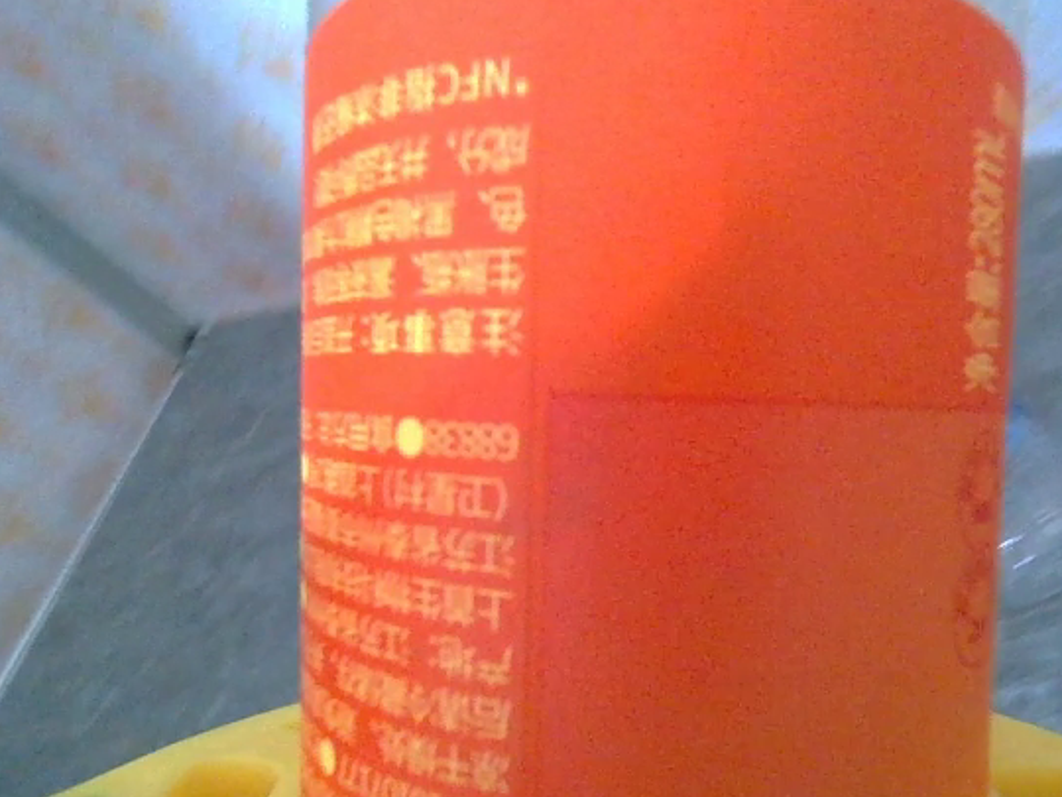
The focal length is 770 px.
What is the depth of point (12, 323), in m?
0.73
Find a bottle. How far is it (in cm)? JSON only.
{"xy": [659, 233], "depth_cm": 4.6}
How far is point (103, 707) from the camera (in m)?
0.57
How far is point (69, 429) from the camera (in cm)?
77.4
